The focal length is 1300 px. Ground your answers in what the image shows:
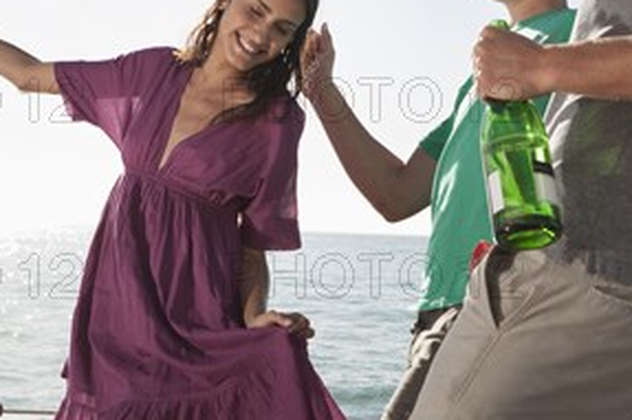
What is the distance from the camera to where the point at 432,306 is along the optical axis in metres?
2.35

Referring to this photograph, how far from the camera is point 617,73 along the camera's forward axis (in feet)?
4.36

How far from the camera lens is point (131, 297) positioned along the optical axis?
2471mm

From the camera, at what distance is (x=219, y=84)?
8.49 ft

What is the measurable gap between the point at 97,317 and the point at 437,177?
0.69 meters

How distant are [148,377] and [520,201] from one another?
1.10 m

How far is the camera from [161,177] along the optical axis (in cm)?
253

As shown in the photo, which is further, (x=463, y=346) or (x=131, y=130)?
(x=131, y=130)

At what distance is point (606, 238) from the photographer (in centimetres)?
142

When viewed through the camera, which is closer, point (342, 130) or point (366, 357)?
point (342, 130)

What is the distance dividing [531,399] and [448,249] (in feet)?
3.03

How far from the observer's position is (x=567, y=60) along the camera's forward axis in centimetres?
137

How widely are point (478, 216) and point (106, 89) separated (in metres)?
0.81

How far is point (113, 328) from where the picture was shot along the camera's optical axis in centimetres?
248

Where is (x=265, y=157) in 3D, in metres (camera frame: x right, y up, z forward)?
(-0.10, 0.10, 2.55)

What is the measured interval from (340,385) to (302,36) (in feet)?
61.1

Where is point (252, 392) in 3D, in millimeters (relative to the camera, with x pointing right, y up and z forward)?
(-118, -342, 2468)

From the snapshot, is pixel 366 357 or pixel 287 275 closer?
pixel 366 357

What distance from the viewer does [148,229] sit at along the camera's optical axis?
250 cm

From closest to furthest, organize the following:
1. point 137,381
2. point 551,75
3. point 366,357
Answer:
point 551,75
point 137,381
point 366,357

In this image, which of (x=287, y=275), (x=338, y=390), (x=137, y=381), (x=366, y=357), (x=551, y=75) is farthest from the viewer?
(x=287, y=275)

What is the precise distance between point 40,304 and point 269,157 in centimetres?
4404

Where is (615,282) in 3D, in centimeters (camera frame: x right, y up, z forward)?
(33, -8, 140)
